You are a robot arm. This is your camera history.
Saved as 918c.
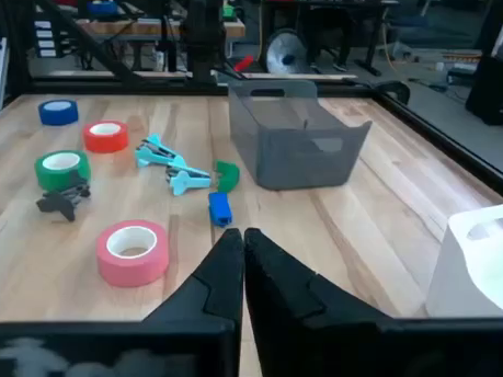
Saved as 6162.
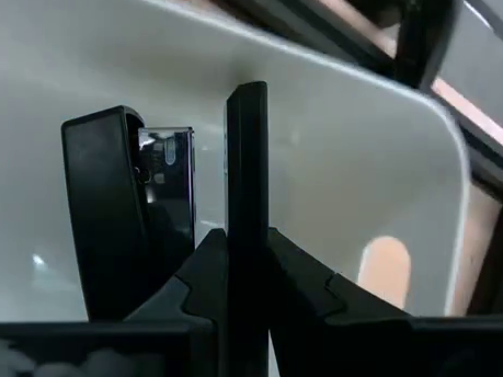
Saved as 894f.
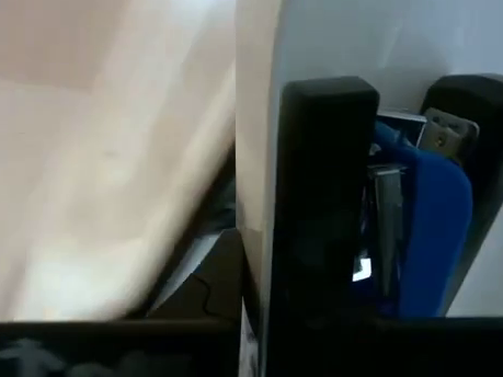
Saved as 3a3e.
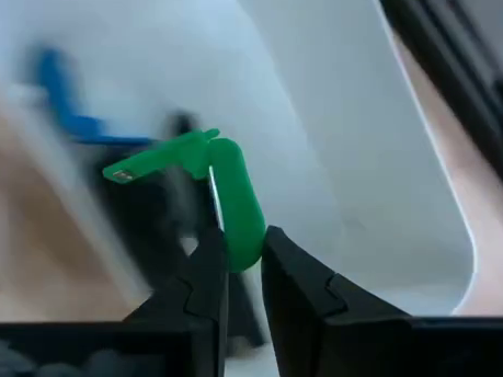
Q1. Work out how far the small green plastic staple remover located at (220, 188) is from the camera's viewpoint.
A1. The depth is 107 mm.

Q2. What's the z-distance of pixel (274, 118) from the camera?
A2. It's about 214 mm away.

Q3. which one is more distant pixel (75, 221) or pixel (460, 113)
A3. Pixel (460, 113) is further.

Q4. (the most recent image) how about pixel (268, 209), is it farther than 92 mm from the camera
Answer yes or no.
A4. yes

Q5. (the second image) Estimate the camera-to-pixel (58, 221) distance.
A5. That's 132 mm.

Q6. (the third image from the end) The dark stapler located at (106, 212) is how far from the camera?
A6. It's roughly 108 mm from the lens.

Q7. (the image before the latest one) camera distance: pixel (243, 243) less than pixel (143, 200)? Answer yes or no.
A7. yes

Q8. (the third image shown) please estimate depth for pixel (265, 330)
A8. Pixel (265, 330) sits about 81 mm away.

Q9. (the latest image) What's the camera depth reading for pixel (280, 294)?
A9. Maybe 82 mm.

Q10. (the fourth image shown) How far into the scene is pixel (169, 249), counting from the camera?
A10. 187 mm, roughly.

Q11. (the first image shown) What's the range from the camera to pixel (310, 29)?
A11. 3468 mm, roughly.

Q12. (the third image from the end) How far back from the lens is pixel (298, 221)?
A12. Pixel (298, 221) sits about 165 mm away.

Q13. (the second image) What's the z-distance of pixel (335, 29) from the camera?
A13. Pixel (335, 29) sits about 166 mm away.

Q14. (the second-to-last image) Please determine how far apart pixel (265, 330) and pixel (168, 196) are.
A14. Roughly 182 mm.

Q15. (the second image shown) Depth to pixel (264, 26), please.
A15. Somewhere near 162 mm.

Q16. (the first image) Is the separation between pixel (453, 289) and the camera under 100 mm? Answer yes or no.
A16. no

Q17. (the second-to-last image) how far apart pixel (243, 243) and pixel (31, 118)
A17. 99 mm

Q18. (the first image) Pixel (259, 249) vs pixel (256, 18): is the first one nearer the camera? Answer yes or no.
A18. yes

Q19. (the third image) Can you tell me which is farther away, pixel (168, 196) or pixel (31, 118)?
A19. That's pixel (168, 196).

